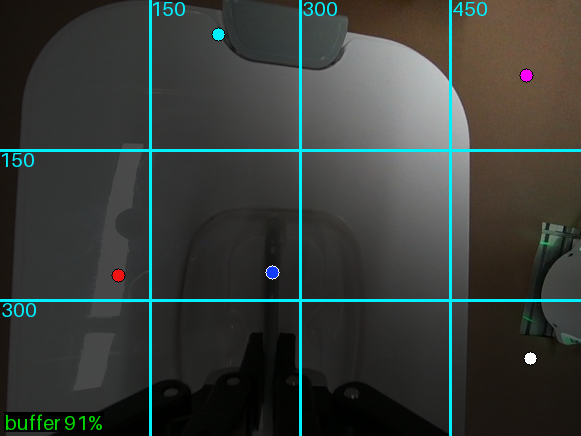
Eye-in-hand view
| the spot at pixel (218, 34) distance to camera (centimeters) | 17.7 |
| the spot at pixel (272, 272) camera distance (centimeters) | 16.9 |
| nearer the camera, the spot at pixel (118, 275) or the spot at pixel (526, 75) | spot at pixel (118, 275) |
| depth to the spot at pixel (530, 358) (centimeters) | 59.9 |
